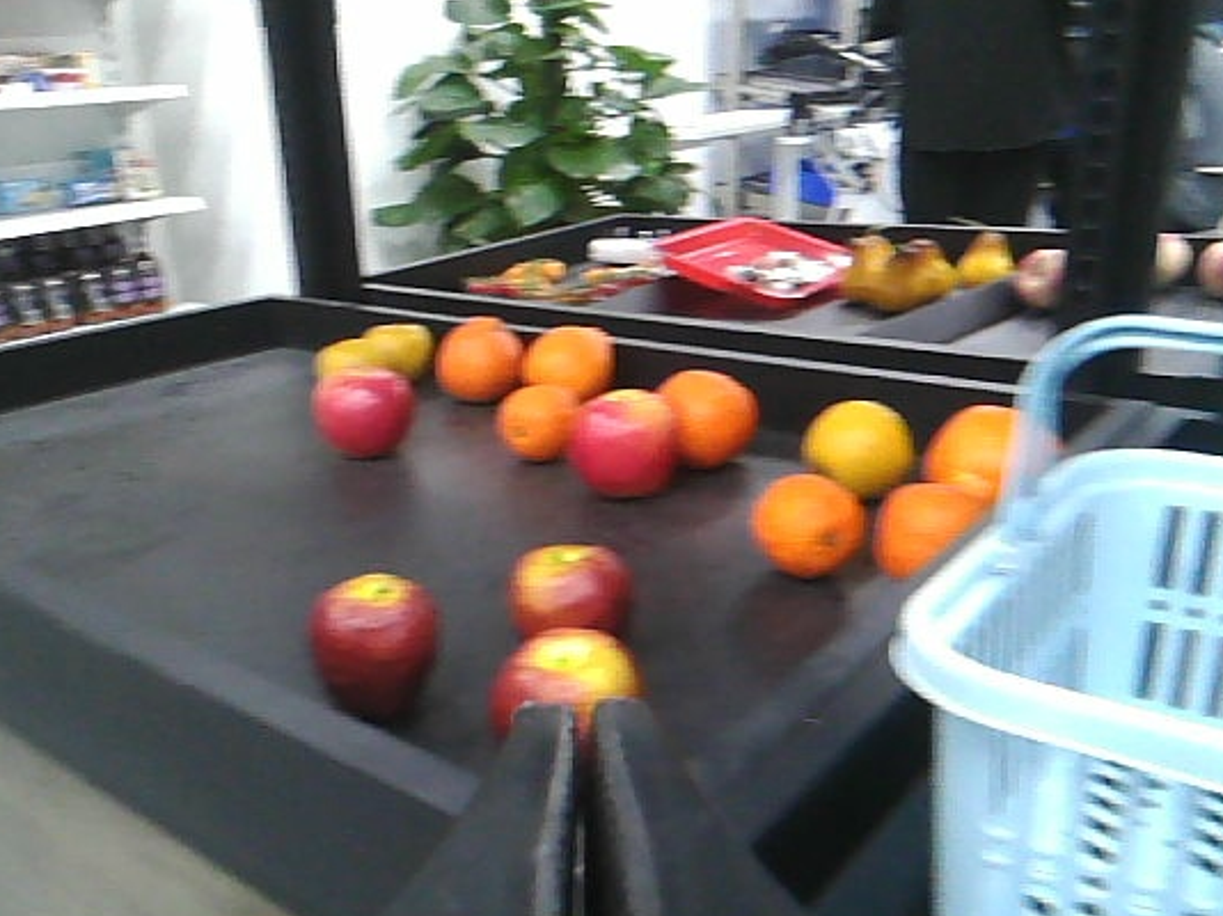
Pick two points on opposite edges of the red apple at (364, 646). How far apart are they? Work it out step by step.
Real size ~ 6.8 cm
Opposite edges: (312, 646), (436, 646)
Size in pixels = 436 - 312 = 124 px
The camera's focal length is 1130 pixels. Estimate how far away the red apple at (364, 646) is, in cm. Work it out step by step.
Distance = focal length * real size / size in pixels = 1130 * 6.8 / 124 = 62.0 cm
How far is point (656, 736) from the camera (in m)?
0.106
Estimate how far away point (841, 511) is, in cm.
77.9
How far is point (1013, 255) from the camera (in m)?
1.719
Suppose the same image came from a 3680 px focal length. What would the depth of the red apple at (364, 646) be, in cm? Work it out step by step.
Distance = focal length * real size / size in pixels = 3680 * 6.8 / 124 = 201.8 cm
